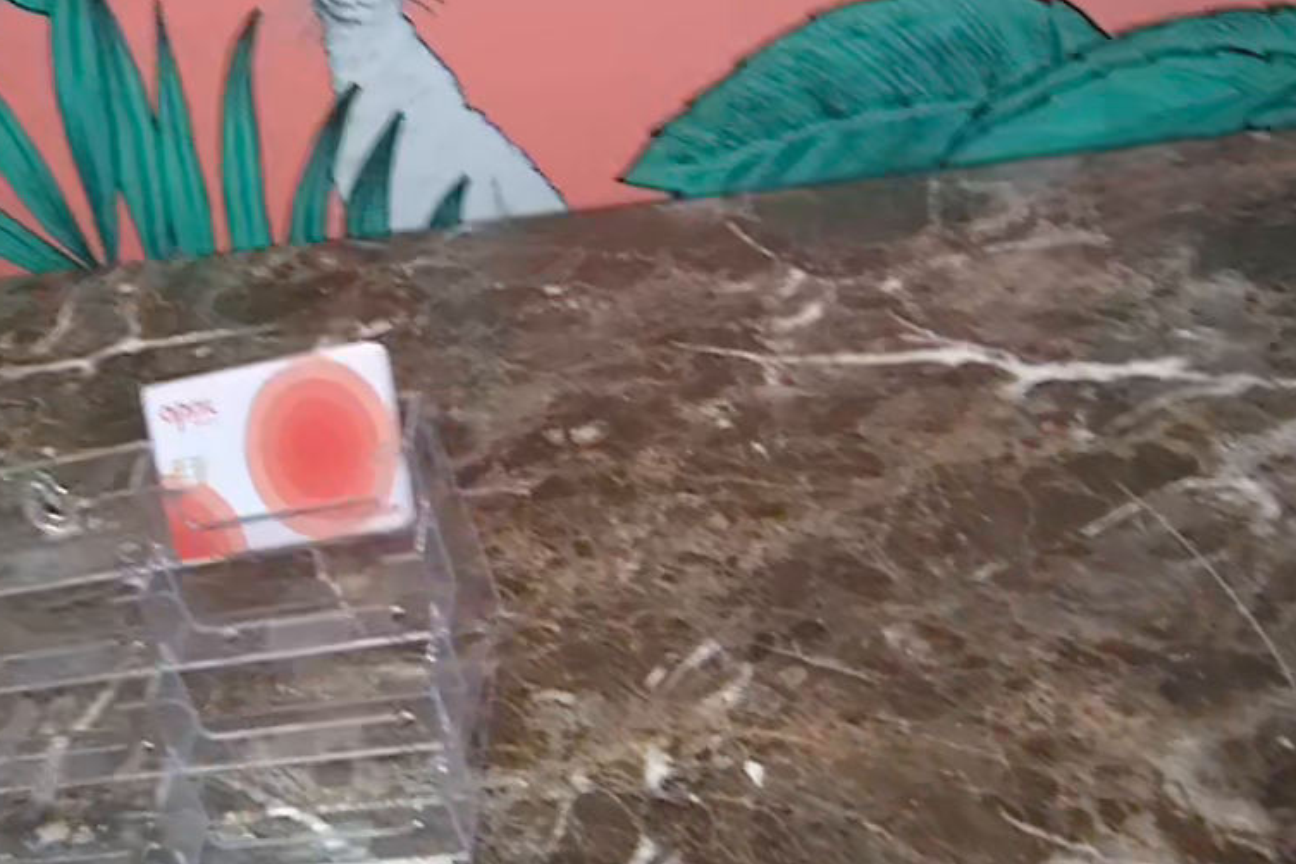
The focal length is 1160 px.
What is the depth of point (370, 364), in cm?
36.7
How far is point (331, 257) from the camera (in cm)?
66.3
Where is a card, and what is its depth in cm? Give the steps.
Position in the image: (276, 439)
Edges: (261, 362), (299, 542)
Size in the image = √((299 − 261)² + (542 − 362)²) = 184 px
True size ≈ 5.6 cm
Distance from the camera = focal length × true size ÷ size in the image = 1160 × 5.6 ÷ 184 = 35.3 cm
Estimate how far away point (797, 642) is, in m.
0.39
